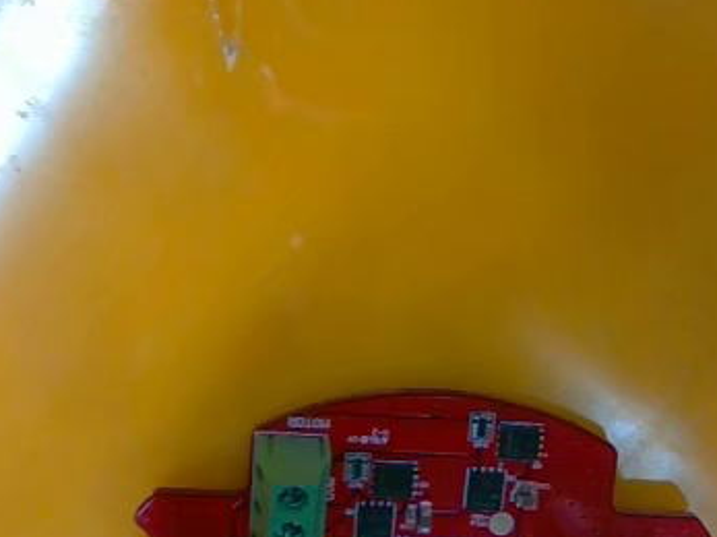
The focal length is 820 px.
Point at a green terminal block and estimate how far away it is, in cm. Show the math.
Location: (288, 480)
Edge pixels: (250, 510), (324, 513)
Size in pixels = sqrt((324 - 250)^2 + (513 - 510)^2) = 74 px
Real size: about 1.1 cm
Distance from the camera = focal length * real size / size in pixels = 820 * 1.1 / 74 = 12.2 cm
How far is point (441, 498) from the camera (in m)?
0.119
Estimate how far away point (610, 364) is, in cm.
11.9
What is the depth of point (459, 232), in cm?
11.3
